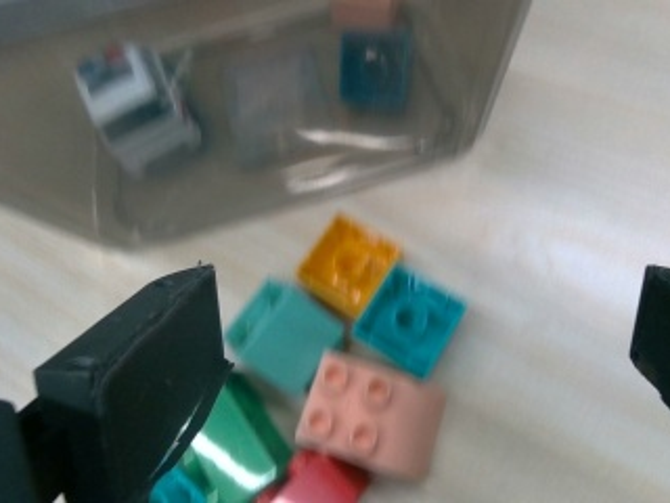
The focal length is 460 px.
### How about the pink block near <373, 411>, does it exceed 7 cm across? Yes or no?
no

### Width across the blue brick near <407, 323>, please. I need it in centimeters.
about 3.2 cm

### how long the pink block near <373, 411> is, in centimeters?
about 4.7 cm

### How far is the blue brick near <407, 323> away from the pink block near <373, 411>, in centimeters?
about 3.4 cm

